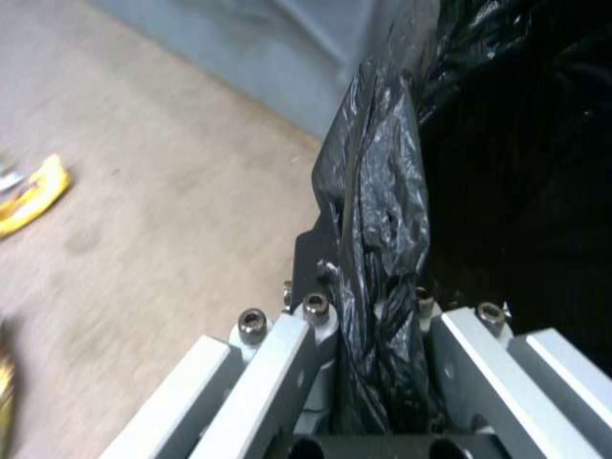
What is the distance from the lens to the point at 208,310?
476 mm

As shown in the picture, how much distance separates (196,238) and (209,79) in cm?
34.7

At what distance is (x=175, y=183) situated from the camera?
600mm

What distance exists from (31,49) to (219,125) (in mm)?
683

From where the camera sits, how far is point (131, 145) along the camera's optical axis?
0.66m

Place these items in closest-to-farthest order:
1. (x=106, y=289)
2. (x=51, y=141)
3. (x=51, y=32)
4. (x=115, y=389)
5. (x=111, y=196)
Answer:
(x=115, y=389) → (x=106, y=289) → (x=111, y=196) → (x=51, y=141) → (x=51, y=32)

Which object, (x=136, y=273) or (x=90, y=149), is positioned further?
(x=90, y=149)

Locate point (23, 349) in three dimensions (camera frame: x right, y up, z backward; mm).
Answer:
(-433, -132, -472)

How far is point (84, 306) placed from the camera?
49.6 cm

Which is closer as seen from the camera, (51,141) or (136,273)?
(136,273)

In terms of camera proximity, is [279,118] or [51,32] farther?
[51,32]

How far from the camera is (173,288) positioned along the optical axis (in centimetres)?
49.8

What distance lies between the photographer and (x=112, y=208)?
0.58 m

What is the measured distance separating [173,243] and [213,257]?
0.08 metres

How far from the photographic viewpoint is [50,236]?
1.863 feet

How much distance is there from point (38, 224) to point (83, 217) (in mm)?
88

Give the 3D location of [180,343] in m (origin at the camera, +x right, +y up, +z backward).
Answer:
(-0.184, -0.121, -0.456)

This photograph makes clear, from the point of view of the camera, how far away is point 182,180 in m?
0.60

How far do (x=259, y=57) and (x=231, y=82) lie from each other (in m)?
0.14

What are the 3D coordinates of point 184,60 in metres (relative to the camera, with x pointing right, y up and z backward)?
(-0.306, 0.327, -0.779)

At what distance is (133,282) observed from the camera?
508 mm

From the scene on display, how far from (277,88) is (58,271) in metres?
0.46

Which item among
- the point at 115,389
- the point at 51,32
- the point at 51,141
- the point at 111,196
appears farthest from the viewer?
the point at 51,32
